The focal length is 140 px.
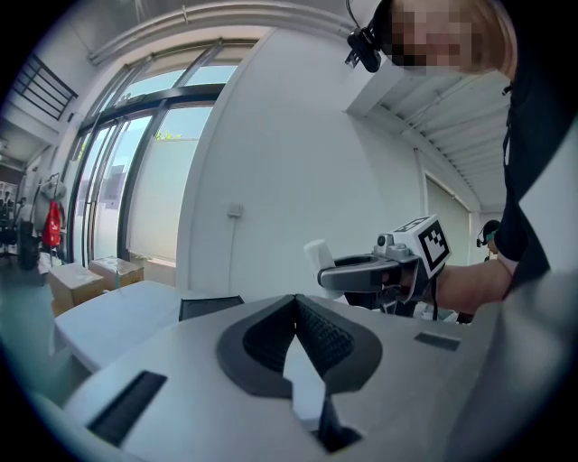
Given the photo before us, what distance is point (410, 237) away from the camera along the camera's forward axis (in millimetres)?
148

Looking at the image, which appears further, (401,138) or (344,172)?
(401,138)

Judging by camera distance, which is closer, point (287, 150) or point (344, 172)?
point (287, 150)

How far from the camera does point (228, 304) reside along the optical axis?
0.476 m

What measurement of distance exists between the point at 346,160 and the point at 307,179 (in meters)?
0.424

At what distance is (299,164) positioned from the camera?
962 millimetres

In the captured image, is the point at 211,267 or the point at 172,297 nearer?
the point at 172,297

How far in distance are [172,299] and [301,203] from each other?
0.957 m

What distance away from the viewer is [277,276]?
35.41 inches

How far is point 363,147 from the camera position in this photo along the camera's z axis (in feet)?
3.610

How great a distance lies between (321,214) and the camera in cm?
98.0

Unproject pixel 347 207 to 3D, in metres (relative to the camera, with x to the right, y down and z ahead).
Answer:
(0.446, -0.170, 1.026)

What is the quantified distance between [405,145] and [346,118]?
0.912 metres

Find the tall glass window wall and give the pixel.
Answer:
[136,181]

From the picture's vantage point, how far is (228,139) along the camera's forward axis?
864 mm

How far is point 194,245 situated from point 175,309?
455 mm

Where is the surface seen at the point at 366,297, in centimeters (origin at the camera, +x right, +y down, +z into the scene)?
(9.9, 9.0, 15.6)

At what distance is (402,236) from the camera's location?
0.167m
